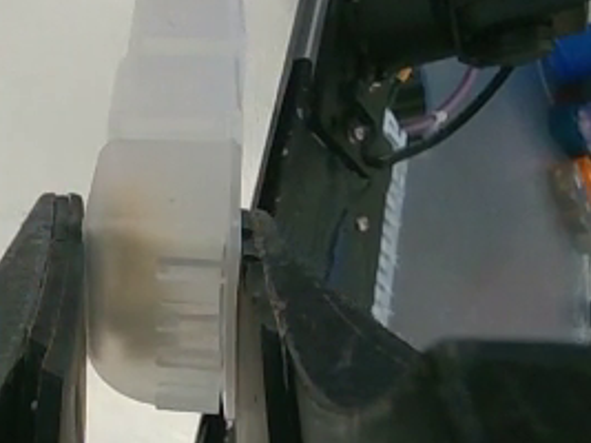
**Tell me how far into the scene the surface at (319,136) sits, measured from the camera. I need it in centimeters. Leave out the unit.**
51.2

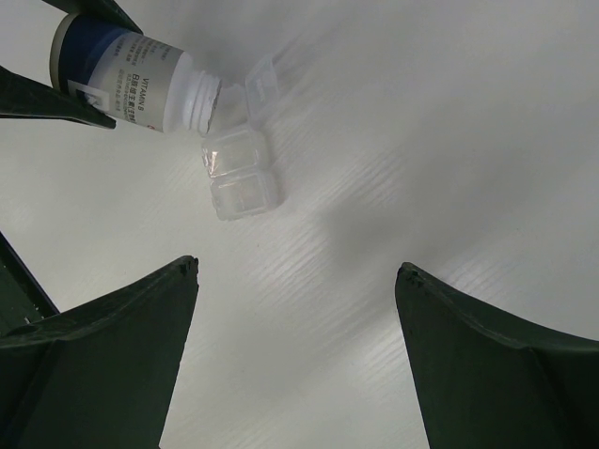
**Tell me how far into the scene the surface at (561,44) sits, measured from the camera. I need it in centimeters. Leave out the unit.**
20.6

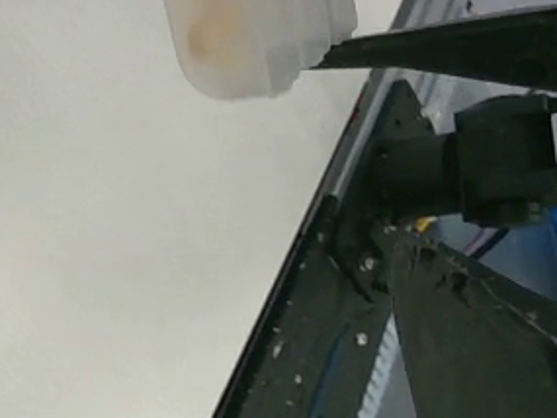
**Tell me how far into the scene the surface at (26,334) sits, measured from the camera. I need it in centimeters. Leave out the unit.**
34.6

